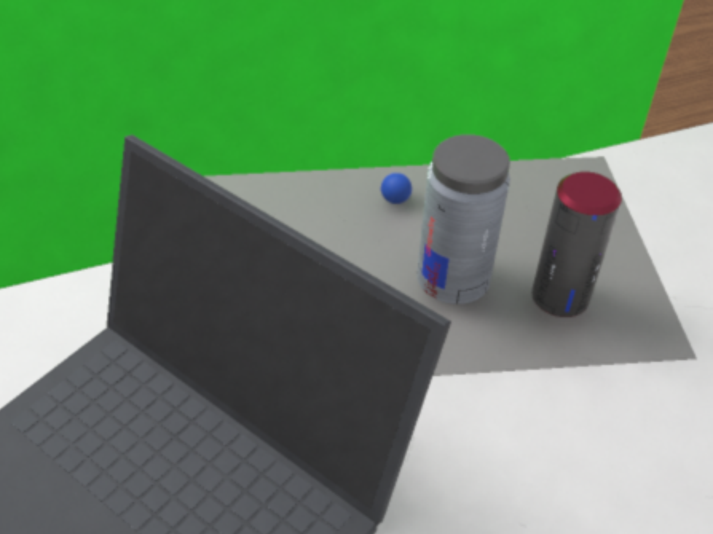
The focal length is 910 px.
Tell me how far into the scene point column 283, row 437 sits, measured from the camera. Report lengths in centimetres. 70.2 centimetres
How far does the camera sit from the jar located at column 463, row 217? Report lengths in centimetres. 75.6 centimetres
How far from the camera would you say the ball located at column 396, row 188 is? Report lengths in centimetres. 91.1 centimetres
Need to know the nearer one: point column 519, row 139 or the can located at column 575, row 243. the can located at column 575, row 243
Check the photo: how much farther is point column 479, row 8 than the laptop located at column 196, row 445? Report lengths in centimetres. 55.7 centimetres
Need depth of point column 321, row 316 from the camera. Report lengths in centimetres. 63.9 centimetres
